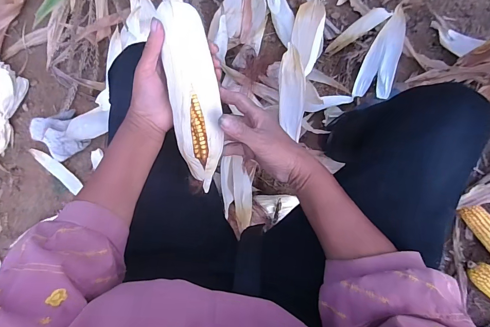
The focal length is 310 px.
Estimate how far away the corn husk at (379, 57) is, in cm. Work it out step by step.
Endpoints: (403, 11), (376, 95)
Physical size: about 20.2 cm
Size in the image = sqrt((403 - 376)^2 + (95 - 11)^2) = 88 px
Distance = focal length * physical size / size in the image = 310 * 20.2 / 88 = 71.2 cm
